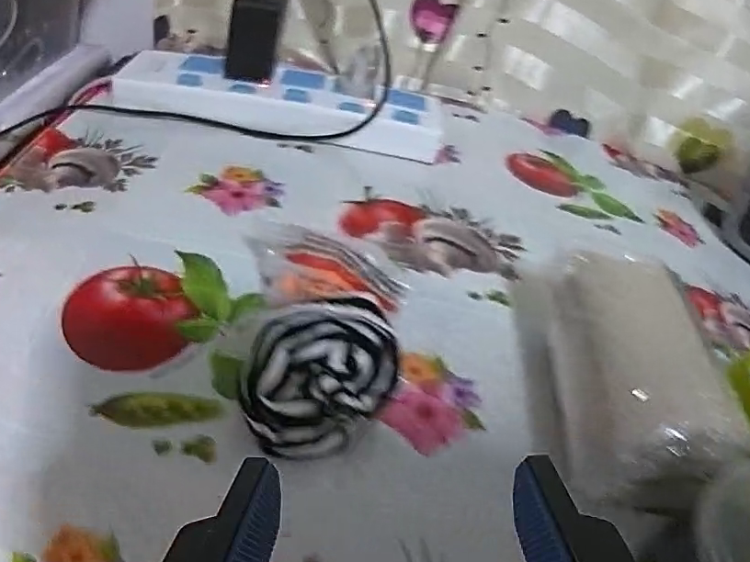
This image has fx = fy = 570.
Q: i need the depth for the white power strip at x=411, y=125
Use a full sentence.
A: The camera is separated from the white power strip at x=411, y=125 by 400 mm.
